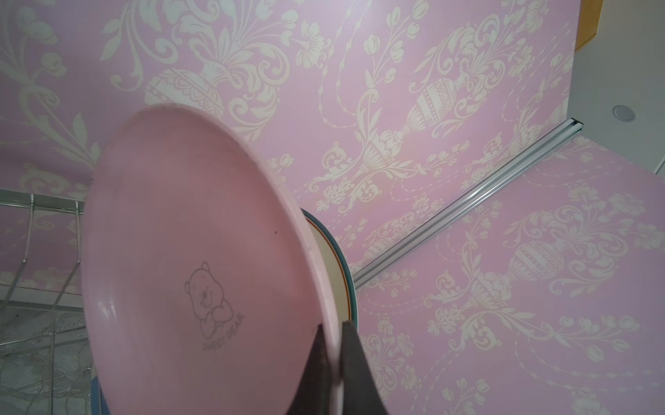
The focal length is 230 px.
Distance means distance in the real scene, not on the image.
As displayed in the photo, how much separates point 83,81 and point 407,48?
0.395 metres

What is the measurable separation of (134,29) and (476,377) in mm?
781

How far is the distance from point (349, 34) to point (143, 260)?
32.0cm

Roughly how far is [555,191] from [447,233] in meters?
0.253

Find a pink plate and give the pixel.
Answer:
(194, 258)

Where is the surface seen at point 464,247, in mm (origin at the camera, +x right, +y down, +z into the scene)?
(350, 109, 619)

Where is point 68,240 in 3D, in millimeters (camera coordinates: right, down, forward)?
(-401, 53, 352)

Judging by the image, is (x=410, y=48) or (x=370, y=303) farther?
(x=370, y=303)

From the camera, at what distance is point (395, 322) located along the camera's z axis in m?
0.648

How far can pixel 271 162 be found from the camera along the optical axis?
0.383 meters

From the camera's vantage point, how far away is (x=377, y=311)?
689mm

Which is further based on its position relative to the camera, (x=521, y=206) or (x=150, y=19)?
(x=521, y=206)

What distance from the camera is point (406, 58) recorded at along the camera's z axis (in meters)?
0.349

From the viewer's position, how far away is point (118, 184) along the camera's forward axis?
0.484ft

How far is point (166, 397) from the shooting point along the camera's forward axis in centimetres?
14.4

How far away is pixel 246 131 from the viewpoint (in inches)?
13.33

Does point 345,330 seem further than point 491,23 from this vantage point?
No

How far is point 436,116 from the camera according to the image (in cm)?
43.9
